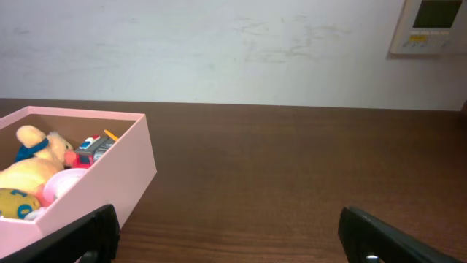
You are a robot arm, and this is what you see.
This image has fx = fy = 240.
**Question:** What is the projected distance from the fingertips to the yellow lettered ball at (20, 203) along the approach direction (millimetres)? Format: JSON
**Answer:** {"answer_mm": 118}

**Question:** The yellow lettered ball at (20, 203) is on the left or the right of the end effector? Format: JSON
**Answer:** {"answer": "left"}

